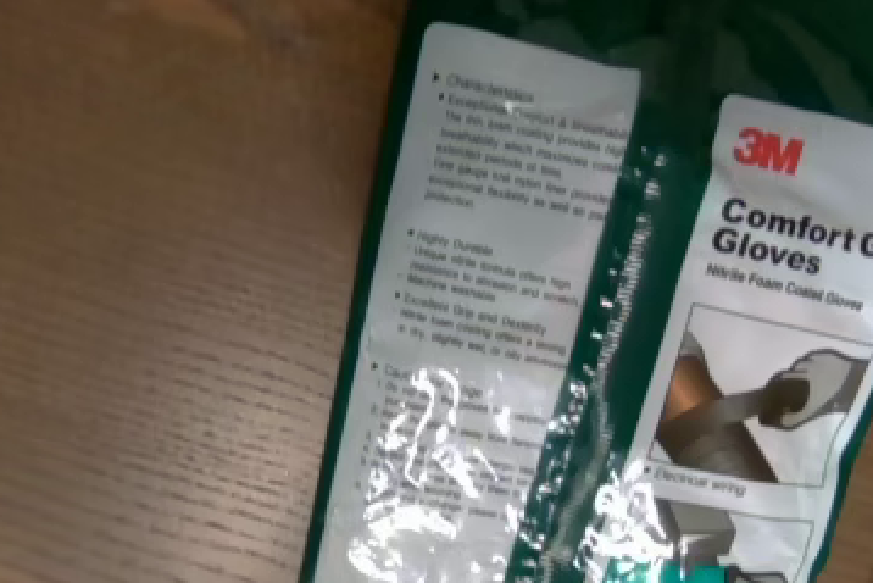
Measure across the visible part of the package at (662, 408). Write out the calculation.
Physical span: about 13.0 cm
Edge pixels: (344, 347), (854, 446)
Apparent span = sqrt((854 - 344)^2 + (446 - 347)^2) = 520 px
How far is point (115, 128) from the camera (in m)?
0.197
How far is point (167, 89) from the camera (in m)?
0.193
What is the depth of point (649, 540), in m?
0.199
